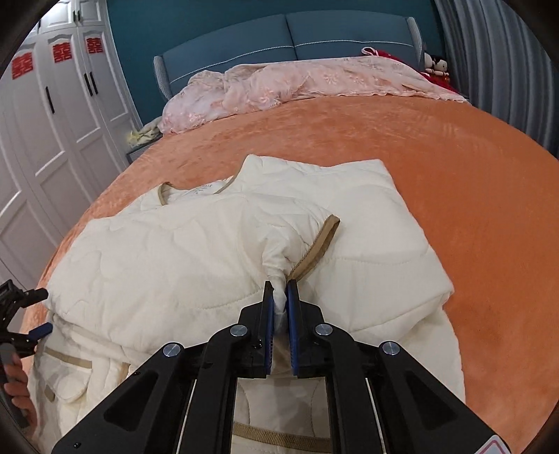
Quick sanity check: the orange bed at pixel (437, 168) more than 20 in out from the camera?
No.
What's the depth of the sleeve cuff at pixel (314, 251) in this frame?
Roughly 13.5 cm from the viewpoint.
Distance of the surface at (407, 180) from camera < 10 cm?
No.
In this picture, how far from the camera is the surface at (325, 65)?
Depth: 83.0 cm.
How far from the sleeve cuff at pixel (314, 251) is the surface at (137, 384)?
Straight line: 11.8 cm.
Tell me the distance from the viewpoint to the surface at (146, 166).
It's roughly 62.8 cm from the lens.
